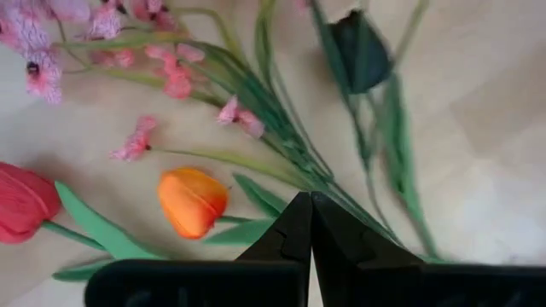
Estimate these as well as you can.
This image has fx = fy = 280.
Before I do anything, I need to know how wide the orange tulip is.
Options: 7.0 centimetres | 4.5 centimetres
4.5 centimetres
